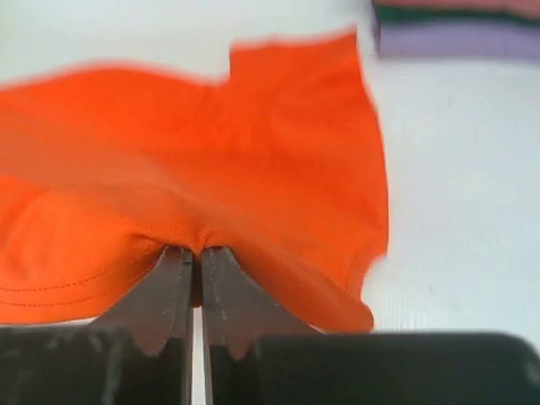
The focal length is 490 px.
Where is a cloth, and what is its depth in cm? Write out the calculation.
Pixel: (441, 37)
Edge pixels: (487, 57), (488, 23)
Size in the image = sqrt((488 - 487)^2 + (57 - 23)^2) = 34 px
True size ≈ 3.5 cm
Distance from the camera = focal length * true size / size in the image = 490 * 3.5 / 34 = 50.4 cm
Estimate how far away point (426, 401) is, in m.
0.03
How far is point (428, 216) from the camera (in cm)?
46.3
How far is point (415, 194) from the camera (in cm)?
47.4
